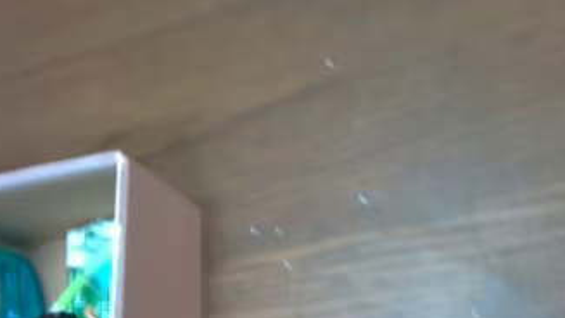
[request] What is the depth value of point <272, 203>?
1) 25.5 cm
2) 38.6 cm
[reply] 2) 38.6 cm
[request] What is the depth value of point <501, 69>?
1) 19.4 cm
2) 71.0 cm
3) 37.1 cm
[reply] 3) 37.1 cm
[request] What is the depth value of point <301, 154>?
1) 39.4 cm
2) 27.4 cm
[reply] 1) 39.4 cm
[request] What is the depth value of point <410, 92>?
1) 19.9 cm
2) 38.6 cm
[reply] 2) 38.6 cm
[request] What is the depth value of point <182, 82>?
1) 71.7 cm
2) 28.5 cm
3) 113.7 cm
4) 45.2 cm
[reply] 4) 45.2 cm
